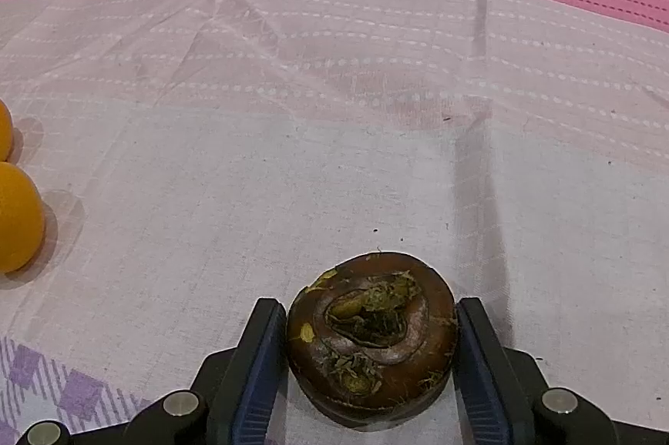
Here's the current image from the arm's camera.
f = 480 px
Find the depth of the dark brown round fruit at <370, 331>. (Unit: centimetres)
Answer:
10
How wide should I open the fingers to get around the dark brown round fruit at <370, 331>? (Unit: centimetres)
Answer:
4
